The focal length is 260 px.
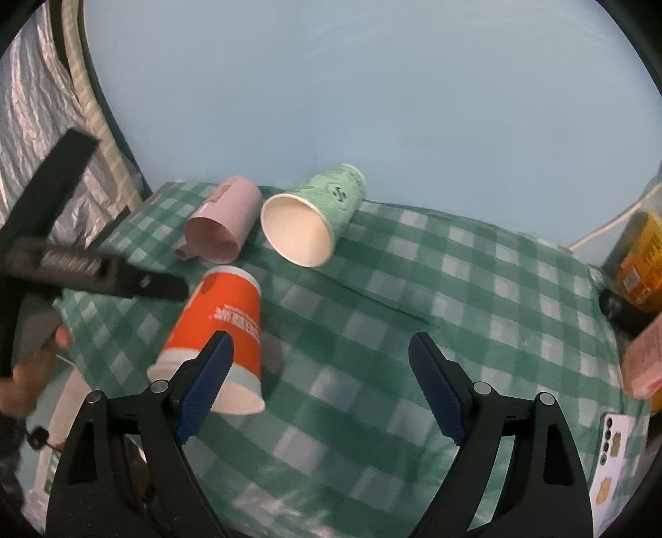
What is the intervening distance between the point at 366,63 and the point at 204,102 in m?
0.27

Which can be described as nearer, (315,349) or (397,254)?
(315,349)

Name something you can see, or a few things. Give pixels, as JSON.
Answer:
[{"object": "phone", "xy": [612, 468]}]

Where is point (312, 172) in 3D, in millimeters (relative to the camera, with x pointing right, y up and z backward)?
(-13, 148, -365)

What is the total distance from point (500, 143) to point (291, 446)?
377mm

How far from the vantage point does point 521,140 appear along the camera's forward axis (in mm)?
202

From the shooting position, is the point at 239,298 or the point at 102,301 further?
the point at 102,301

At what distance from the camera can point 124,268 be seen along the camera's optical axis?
10.0 centimetres

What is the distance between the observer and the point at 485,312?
8.93 inches

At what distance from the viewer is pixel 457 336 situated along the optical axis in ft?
0.70

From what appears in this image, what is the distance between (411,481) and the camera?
13.6 centimetres

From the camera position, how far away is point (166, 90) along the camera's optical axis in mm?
315

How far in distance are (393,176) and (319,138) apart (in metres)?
0.11

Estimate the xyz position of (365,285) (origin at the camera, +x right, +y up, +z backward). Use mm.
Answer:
(46, -15, -265)

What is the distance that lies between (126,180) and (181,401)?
65.3 centimetres

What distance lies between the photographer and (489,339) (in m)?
0.21

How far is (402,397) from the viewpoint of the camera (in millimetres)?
185

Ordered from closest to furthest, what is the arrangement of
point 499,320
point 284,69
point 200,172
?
point 499,320, point 284,69, point 200,172
